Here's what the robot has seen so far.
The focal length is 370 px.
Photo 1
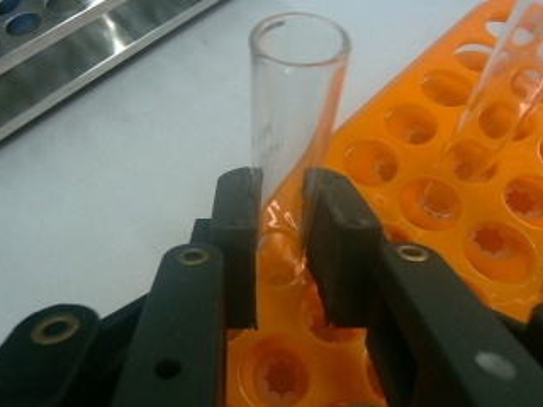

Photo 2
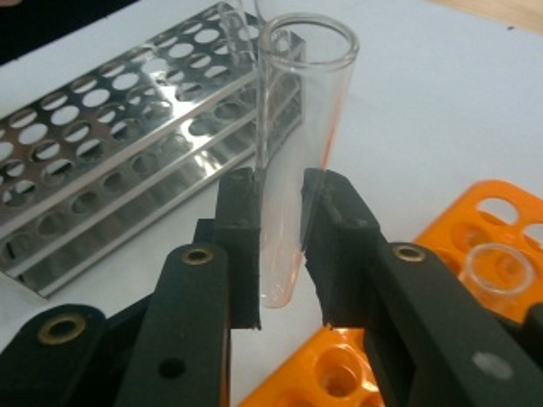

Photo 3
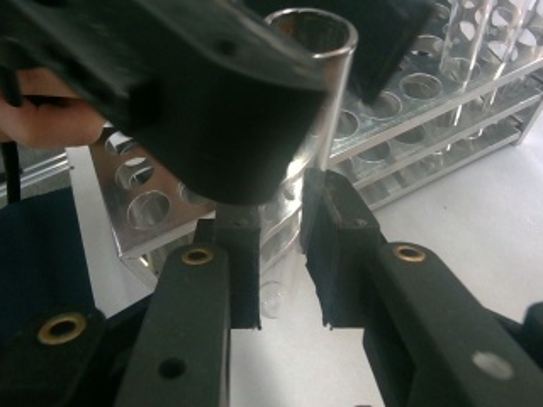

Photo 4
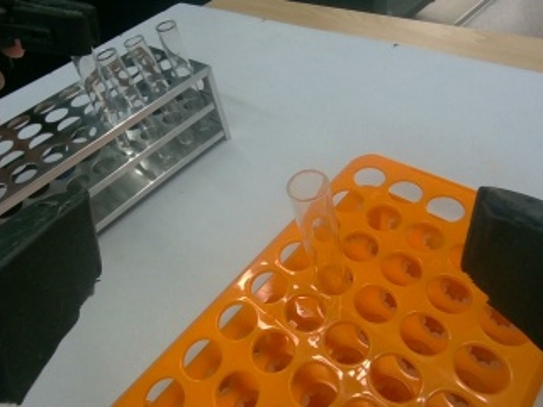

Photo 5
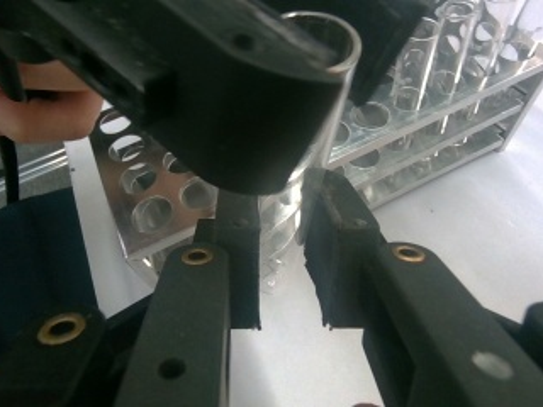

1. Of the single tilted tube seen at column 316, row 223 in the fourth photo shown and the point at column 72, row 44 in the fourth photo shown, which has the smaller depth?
The nearer one is the single tilted tube seen at column 316, row 223 in the fourth photo shown.
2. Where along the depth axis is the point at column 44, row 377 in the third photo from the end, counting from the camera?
Estimated at 4.9 cm.
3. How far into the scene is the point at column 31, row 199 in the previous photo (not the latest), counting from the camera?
Approximately 26.1 cm.
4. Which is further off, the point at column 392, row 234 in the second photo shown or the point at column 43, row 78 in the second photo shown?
That's the point at column 43, row 78 in the second photo shown.
